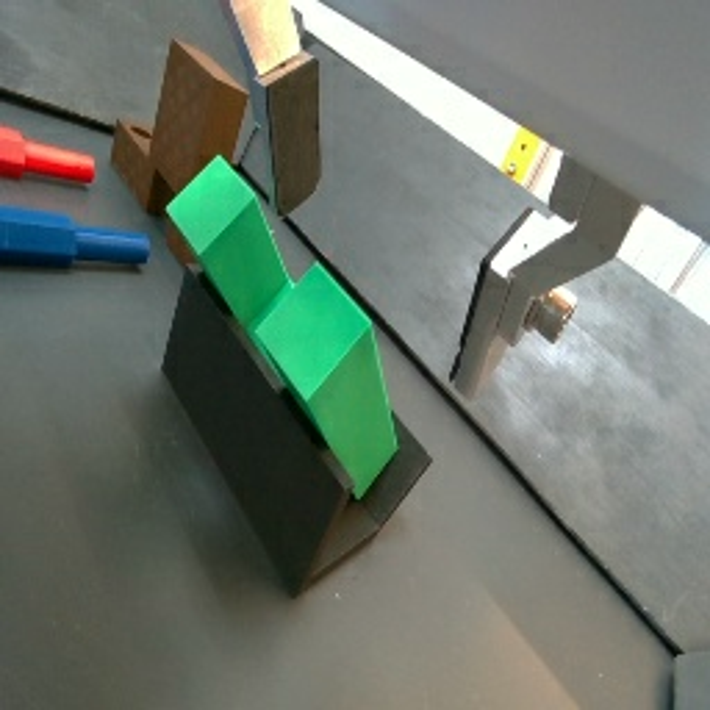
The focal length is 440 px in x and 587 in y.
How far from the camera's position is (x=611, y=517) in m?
0.324

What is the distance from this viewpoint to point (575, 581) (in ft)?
0.960

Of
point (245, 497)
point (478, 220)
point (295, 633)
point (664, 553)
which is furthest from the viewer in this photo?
point (478, 220)

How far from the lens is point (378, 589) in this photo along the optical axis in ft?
0.671

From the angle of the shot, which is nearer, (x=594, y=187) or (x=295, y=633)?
(x=594, y=187)

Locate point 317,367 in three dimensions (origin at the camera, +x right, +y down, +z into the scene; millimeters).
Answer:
(-10, 2, 145)

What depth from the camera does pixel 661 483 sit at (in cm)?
32.7

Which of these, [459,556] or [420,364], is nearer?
[459,556]

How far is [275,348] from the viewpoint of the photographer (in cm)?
15.1

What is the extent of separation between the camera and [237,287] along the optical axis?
19.7cm

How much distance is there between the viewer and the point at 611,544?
1.039 ft

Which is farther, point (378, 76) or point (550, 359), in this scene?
point (378, 76)

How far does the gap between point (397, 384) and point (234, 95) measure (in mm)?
206

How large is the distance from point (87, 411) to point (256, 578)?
93 millimetres

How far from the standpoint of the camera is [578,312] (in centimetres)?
39.5

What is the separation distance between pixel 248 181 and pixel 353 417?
42.9 centimetres

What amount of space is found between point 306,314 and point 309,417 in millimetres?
30

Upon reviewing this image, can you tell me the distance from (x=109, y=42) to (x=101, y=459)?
0.377m

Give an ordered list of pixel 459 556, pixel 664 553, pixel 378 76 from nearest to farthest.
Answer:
pixel 459 556 → pixel 664 553 → pixel 378 76

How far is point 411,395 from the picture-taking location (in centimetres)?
36.2

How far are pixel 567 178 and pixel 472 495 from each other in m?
0.239

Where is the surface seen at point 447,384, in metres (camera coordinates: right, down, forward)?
(0.090, 0.017, 0.386)

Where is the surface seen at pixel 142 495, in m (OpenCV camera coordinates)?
(-0.083, 0.042, 0.177)
